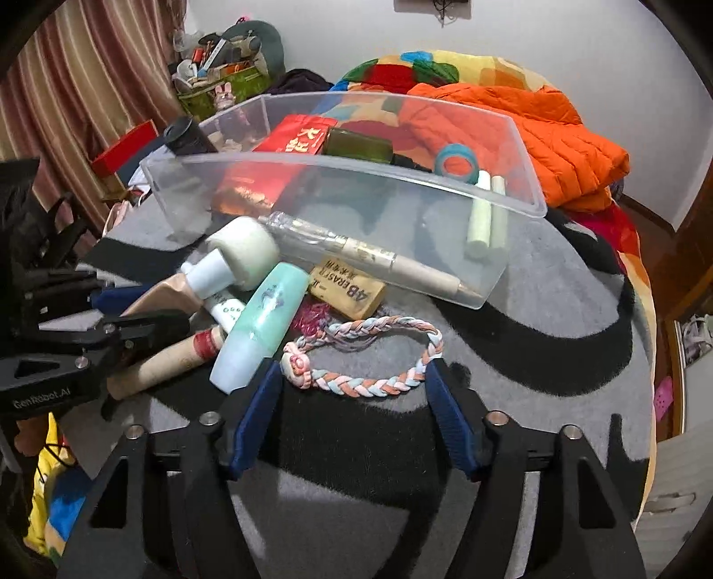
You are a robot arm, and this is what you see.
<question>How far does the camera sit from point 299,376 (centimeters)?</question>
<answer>11.6</answer>
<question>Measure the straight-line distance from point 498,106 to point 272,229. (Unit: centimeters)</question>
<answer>52.5</answer>
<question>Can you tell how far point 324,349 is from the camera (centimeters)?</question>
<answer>13.3</answer>
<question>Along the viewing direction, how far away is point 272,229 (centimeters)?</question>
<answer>16.0</answer>
